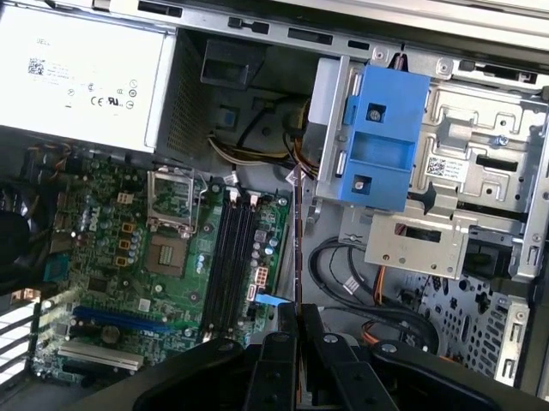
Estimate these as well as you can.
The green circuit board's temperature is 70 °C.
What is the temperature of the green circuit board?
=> 70 °C
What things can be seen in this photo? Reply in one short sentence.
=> An open desktop computer case with a power supply, a green motherboard, a blue drive bracket, cables and a black gripper.
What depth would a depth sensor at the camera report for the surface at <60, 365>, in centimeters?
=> 36.8 cm
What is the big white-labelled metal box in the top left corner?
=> A computer power supply
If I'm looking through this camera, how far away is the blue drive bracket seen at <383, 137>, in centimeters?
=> 20.1 cm
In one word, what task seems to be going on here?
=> Disassembly
